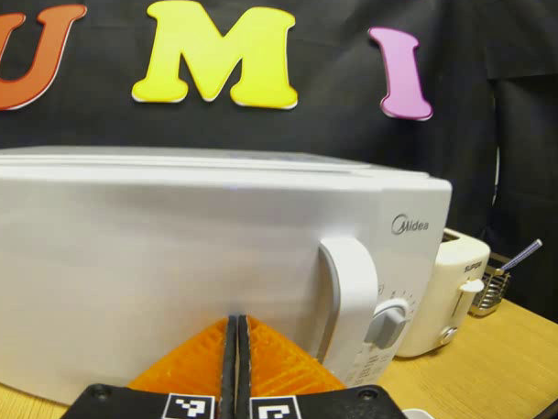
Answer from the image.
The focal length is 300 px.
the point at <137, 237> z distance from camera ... 11.0cm
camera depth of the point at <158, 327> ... 12.3cm
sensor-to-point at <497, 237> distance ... 69.2cm
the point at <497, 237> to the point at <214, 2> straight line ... 102.0cm
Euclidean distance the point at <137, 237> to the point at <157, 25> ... 59.2cm
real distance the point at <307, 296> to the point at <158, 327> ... 7.6cm
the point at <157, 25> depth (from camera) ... 45.4cm
